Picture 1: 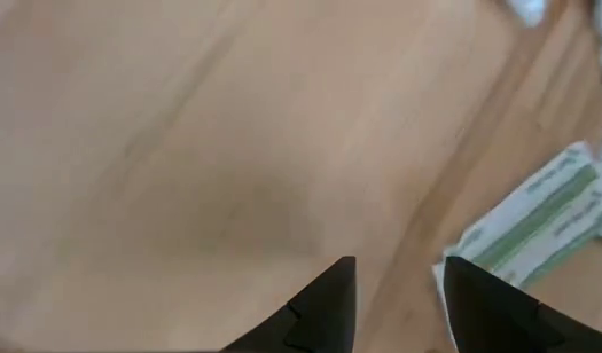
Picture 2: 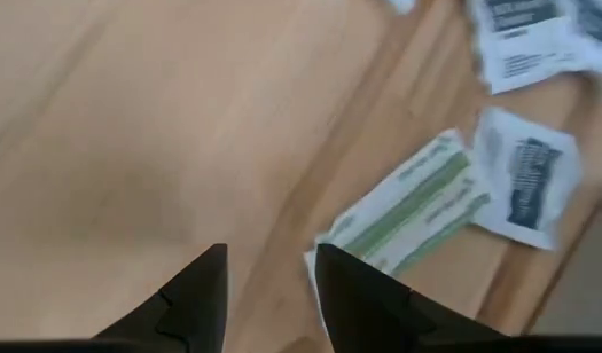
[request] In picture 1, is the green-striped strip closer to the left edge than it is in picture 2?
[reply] no
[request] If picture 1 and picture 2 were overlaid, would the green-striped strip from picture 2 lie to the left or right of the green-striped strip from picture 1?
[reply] left
